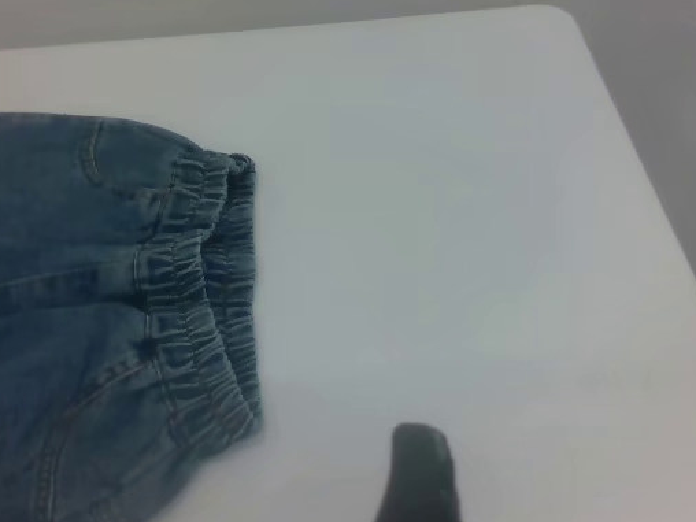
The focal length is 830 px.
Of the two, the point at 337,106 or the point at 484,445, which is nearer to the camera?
the point at 484,445

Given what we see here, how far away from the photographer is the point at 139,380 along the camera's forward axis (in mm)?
488

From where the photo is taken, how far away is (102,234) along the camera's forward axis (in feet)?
1.839

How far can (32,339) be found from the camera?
1.663 feet

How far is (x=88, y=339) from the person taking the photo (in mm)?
501

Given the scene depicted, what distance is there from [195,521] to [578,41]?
1.642 ft

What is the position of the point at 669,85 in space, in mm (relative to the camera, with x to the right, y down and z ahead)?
(337, -185, 894)

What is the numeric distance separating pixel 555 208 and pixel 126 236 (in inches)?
11.57

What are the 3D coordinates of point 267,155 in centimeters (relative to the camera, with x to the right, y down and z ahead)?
(-6.1, -8.0, 62.7)

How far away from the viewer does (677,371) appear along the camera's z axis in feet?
1.605

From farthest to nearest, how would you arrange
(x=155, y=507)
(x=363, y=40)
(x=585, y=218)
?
(x=363, y=40) > (x=585, y=218) > (x=155, y=507)

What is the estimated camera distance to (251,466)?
46.6 centimetres

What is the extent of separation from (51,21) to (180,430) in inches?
20.09

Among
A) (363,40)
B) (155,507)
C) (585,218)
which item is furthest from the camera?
(363,40)

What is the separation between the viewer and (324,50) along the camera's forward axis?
0.716 m

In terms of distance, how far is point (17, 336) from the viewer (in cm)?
51.1

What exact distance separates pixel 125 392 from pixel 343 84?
0.322 m

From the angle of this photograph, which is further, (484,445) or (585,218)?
(585,218)

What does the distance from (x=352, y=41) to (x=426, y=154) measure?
158 mm

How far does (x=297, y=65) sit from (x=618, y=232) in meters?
0.301

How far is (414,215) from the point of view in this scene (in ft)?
1.908

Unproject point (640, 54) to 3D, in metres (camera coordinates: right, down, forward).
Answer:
(0.296, -0.210, 0.861)

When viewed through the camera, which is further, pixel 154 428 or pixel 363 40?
pixel 363 40
